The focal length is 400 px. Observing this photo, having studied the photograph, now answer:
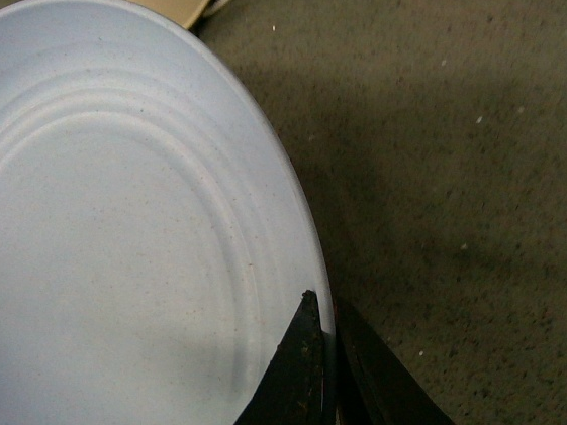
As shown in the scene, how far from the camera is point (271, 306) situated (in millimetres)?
117

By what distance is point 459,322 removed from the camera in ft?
0.64

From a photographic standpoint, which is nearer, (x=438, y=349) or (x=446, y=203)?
(x=438, y=349)

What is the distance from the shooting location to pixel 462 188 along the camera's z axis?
223 millimetres

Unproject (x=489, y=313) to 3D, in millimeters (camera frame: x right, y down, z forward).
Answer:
(99, 49, 191)

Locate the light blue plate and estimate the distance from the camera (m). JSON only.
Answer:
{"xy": [110, 226], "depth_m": 0.142}

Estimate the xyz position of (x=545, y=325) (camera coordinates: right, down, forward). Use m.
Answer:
(0.119, 0.052, 0.181)

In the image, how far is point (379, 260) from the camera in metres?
0.22

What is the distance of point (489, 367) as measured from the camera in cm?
18.2

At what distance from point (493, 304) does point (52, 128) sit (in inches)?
8.31

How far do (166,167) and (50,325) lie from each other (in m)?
0.07

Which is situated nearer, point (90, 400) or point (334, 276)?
point (90, 400)

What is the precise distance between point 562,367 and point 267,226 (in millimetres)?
152

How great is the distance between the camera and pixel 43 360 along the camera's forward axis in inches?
5.81

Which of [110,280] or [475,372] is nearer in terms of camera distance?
[110,280]

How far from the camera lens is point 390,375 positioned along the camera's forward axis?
73 millimetres

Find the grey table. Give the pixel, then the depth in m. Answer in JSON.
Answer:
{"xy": [463, 174], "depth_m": 0.226}

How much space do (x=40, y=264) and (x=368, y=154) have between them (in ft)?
0.61

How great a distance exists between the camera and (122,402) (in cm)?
13.4
